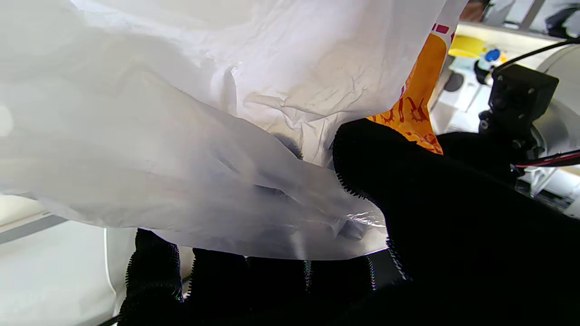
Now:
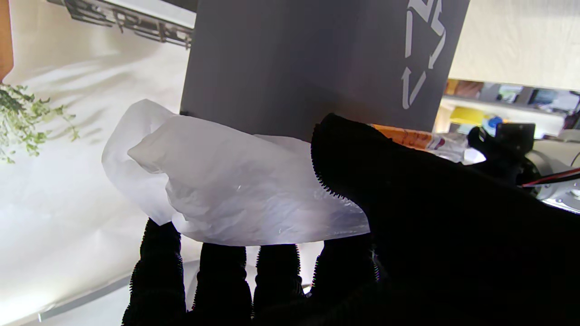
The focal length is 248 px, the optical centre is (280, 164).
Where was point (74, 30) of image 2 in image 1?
out of view
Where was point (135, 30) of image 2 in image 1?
out of view
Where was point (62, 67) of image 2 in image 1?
out of view
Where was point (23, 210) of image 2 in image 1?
out of view
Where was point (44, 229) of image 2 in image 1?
out of view
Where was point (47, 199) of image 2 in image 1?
out of view
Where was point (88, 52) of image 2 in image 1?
out of view
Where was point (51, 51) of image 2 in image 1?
out of view
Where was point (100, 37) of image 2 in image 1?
out of view
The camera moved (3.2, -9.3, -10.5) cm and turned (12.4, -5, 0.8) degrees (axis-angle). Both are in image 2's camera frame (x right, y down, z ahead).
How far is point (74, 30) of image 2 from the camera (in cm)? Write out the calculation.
Match in image 1: out of view, so can't triangulate
Depth ≈ 40.5 cm
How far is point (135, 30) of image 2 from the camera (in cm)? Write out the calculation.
Match in image 1: out of view, so can't triangulate
Depth ≈ 46.4 cm
